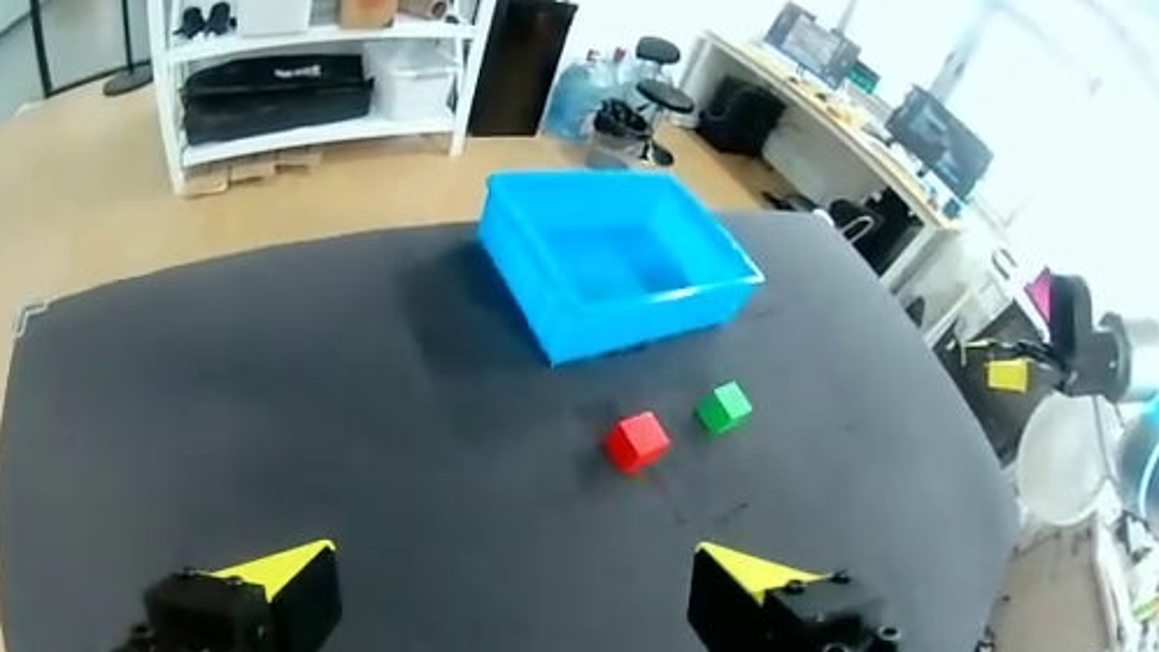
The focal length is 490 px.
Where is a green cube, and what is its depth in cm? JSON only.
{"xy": [727, 406], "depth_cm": 36.9}
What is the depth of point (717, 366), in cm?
43.5
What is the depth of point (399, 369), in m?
0.351
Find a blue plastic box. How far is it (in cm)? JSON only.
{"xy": [617, 261], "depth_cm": 48.0}
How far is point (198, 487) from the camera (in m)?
0.253
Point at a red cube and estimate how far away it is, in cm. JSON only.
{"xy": [638, 441], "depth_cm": 32.7}
